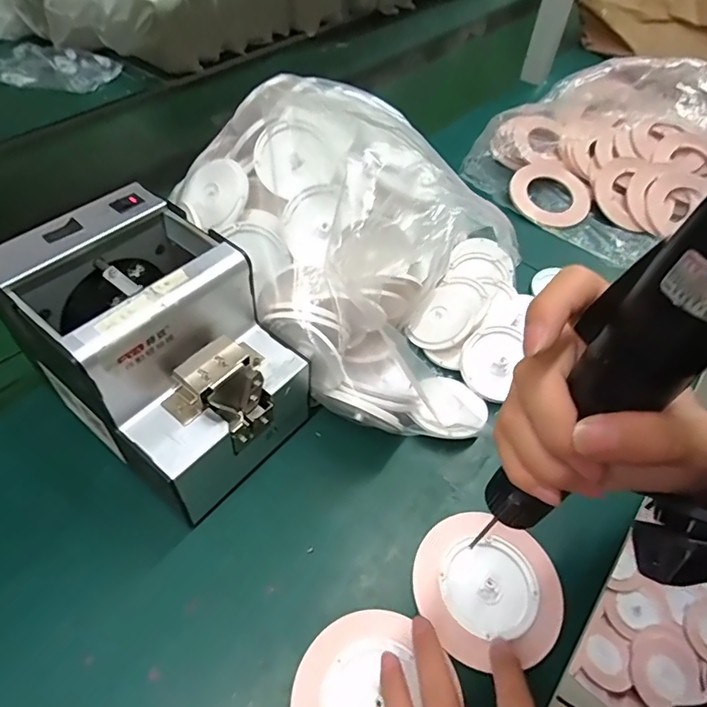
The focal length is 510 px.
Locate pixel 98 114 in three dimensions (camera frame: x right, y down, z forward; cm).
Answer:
(-38.4, -36.0, 76.3)

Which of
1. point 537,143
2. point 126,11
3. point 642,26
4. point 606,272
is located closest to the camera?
point 606,272

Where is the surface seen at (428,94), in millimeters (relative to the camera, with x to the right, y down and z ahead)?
(137, -476, 932)

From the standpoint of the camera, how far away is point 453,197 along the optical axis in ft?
1.583

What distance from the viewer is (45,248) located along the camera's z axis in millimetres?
324

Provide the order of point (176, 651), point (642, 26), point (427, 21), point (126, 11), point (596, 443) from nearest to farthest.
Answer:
point (596, 443) → point (176, 651) → point (126, 11) → point (642, 26) → point (427, 21)

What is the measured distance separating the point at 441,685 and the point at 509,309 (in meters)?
0.328

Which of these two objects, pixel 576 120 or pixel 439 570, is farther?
pixel 576 120

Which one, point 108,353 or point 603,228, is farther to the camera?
point 603,228

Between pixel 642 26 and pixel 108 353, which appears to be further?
pixel 642 26

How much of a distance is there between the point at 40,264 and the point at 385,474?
0.283 metres

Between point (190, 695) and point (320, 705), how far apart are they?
0.079m

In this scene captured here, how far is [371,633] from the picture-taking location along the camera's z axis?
0.326 m

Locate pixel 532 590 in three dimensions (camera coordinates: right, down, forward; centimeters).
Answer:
(12.4, 16.4, 35.0)

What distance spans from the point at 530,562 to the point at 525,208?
0.426 metres

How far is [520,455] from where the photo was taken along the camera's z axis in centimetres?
23.7

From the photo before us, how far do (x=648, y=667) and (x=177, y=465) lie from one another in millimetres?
856

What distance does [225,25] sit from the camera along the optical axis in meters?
0.839

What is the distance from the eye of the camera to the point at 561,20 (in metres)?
0.830

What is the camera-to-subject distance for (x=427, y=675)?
281 millimetres

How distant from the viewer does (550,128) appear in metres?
0.705

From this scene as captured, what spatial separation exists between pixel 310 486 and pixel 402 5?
3.634 ft

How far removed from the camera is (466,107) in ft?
3.028
